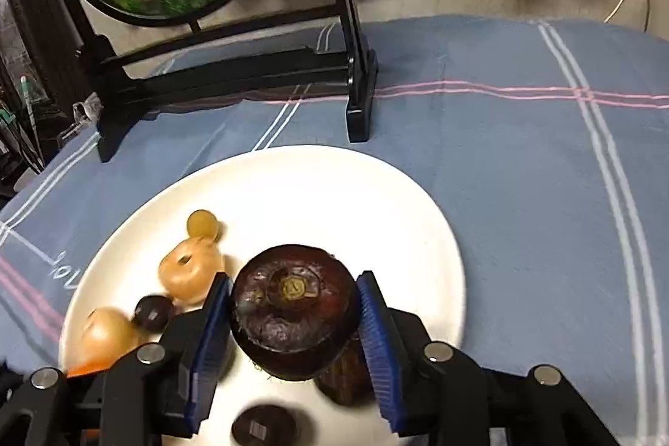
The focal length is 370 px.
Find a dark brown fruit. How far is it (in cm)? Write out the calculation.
Pixel: (296, 299)
Edge pixels: (240, 270), (343, 346)
Apparent size = √((343 − 240)² + (346 − 270)²) = 128 px
Real size ≈ 3.8 cm
Depth = focal length × real size ÷ apparent size = 370 × 3.8 ÷ 128 = 11.0 cm
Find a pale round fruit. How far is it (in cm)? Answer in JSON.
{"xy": [187, 272], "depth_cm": 22.5}
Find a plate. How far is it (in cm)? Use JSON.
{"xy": [347, 203], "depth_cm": 25.3}
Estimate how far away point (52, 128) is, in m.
1.433
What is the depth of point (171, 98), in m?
0.457
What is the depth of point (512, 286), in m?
0.182
